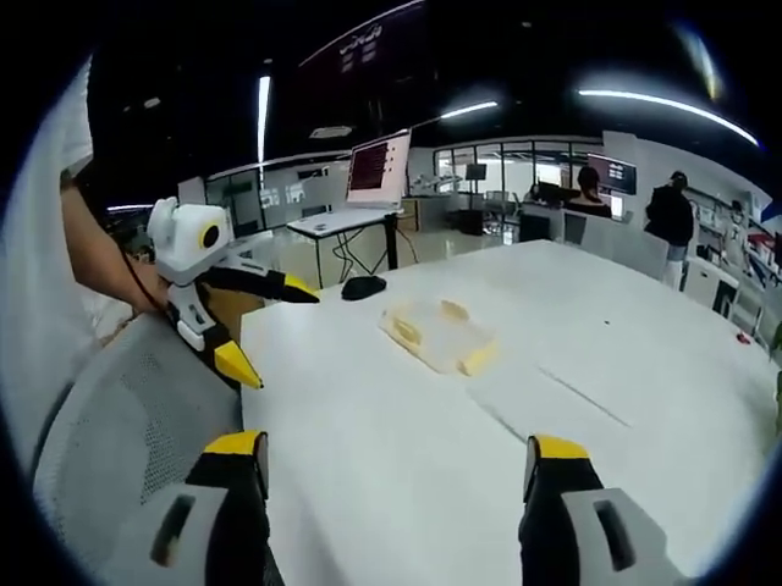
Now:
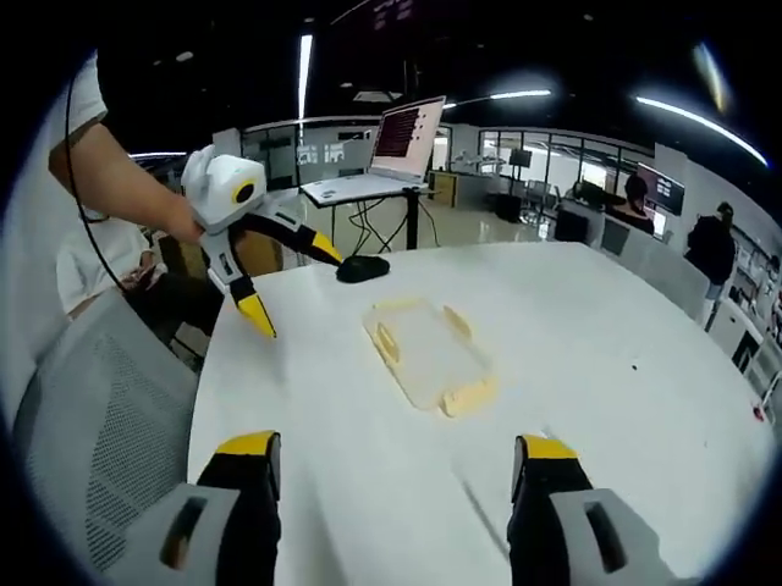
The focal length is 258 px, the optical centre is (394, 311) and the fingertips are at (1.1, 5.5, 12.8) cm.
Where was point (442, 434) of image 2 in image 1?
[464, 387]
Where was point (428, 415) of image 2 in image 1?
[450, 377]
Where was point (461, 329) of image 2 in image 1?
[459, 315]
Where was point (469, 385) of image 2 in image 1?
[477, 352]
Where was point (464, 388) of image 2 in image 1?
[475, 355]
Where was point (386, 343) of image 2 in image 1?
[406, 333]
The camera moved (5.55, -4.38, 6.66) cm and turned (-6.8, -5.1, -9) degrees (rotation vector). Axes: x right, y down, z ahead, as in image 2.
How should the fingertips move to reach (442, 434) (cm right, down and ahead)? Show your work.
Match in image 1: (464, 387)
Lens distortion: too large to triangulate
Depth ≈ 21.6 cm
Right of the camera ≈ 4.5 cm
Down from the camera ≈ 11.3 cm
Offset = (right, down, depth) - fingertips = (4.5, 11.3, 21.6) - (1.1, 5.5, 12.8) = (3.4, 5.8, 8.8) cm
Between the fingers? no
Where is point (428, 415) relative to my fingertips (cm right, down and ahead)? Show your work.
Match in image 1: (450, 377)
Lens distortion: small
With the camera's turn undone = (450, 377) rotated by (6.8, 5.1, 9) degrees = (464, 356)
Disparity in y = 356 - 415 = -59 px
Pixels from centre = 356 - 311 = 45 px
Depth = (focal length × move down - pixels from centre × move ahead) / disparity = (258 × (-4.38) - 45 × 6.66) / (-59) = (-1130.04 - 299.7) / (-59) = -1429.74 / (-59) = 24.2 cm
Right of the camera ≈ 3.4 cm
Down from the camera ≈ 10.4 cm
Offset = (right, down, depth) - fingertips = (3.4, 10.4, 24.2) - (1.1, 5.5, 12.8) = (2.3, 4.9, 11.4) cm
Between the fingers? no
